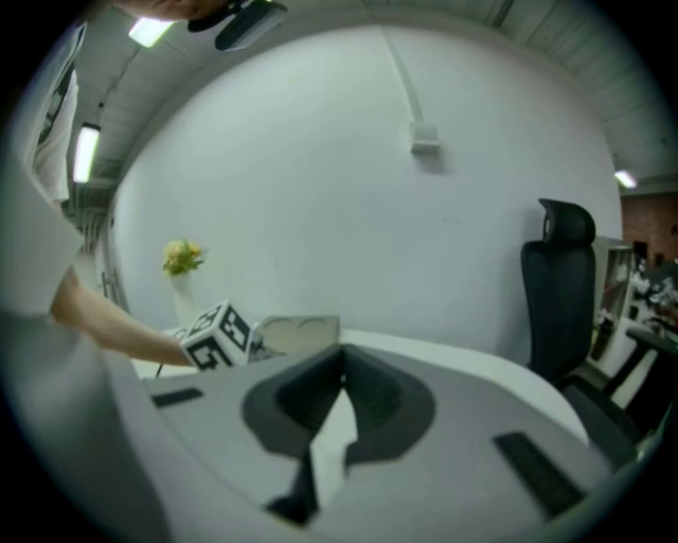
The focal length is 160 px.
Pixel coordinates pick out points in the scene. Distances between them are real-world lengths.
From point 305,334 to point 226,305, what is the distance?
0.238 m

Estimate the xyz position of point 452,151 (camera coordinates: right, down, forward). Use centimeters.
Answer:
(34.9, -37.0, 37.8)

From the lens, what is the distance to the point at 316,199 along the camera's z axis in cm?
47.5

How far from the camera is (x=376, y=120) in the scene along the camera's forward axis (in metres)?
0.401

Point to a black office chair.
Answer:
[560,285]

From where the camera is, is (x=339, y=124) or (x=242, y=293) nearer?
(x=339, y=124)

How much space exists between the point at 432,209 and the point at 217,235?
0.803 meters

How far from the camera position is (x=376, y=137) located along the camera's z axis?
1.353 ft

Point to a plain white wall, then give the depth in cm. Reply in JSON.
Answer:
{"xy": [318, 159], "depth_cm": 45.3}

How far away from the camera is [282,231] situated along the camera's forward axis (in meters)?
0.511

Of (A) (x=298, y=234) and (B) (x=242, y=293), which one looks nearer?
(A) (x=298, y=234)

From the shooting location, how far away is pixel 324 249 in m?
0.496

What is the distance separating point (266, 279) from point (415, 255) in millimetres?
512

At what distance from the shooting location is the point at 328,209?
47.4 cm

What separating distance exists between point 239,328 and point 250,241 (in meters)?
0.438

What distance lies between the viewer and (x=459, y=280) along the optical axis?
44.1 cm

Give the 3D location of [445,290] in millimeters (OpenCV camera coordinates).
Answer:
(326, 70, 453)

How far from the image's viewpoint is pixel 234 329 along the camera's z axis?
0.177m

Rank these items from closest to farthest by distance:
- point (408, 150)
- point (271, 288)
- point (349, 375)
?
point (349, 375), point (408, 150), point (271, 288)
